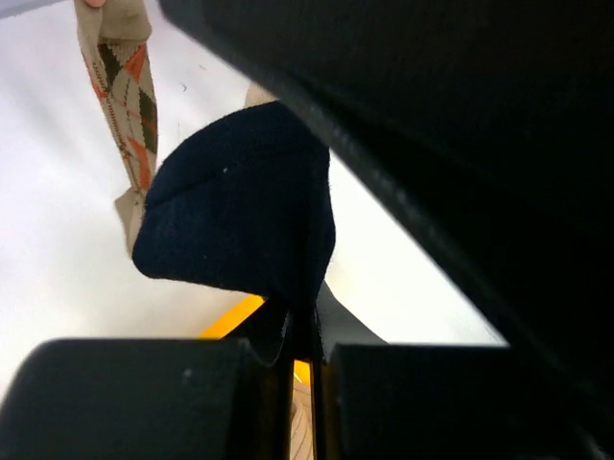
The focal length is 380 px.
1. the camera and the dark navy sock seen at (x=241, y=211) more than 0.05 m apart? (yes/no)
yes
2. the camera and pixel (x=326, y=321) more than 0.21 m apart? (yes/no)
no
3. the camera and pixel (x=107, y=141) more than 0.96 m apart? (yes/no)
no
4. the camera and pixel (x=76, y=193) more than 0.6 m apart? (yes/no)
no
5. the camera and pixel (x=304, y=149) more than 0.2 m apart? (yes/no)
no
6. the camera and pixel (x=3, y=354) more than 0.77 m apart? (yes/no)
no
